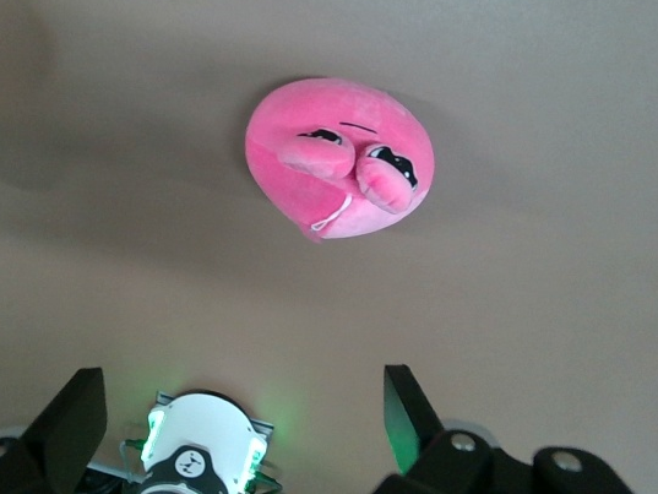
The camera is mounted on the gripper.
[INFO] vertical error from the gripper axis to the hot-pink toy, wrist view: 0.071 meters up
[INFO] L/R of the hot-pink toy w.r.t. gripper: right
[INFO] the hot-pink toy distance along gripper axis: 0.199 meters
